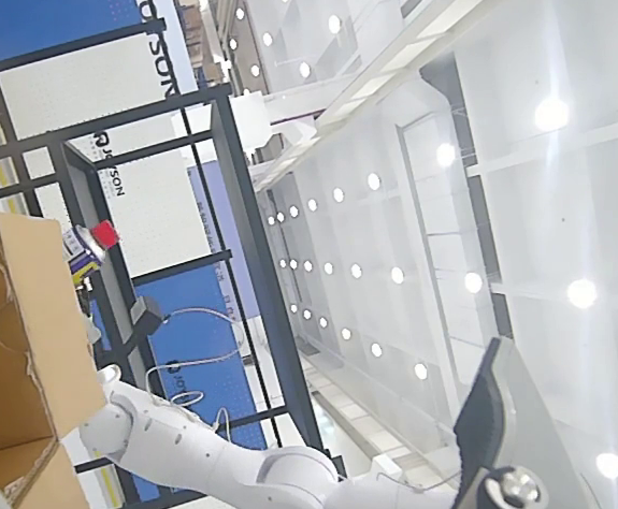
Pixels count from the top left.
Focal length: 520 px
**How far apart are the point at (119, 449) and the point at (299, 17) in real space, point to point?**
6.26 m

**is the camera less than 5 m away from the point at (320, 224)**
no

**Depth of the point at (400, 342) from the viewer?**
6.70 m

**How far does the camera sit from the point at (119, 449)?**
0.68 m

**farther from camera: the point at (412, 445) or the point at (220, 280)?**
the point at (412, 445)

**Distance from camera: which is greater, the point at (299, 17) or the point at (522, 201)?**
the point at (299, 17)

